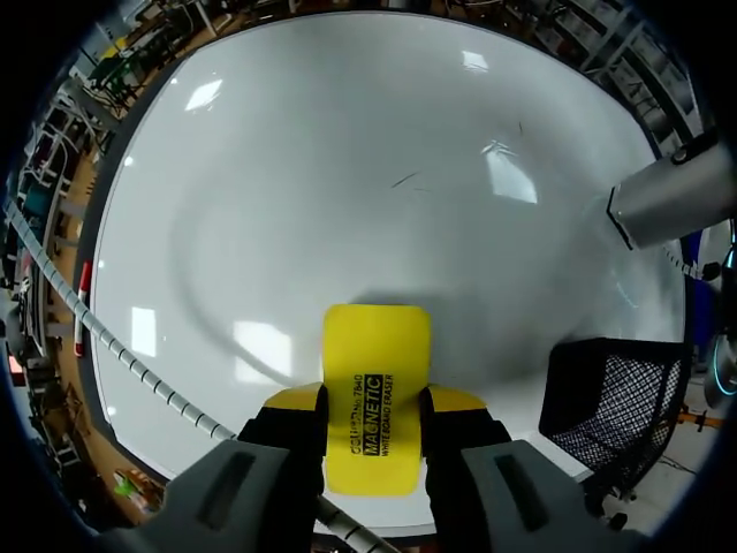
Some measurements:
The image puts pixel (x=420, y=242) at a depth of 138 mm.
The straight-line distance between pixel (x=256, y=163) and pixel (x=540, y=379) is 251 mm.
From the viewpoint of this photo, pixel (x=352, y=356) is 100 mm away.
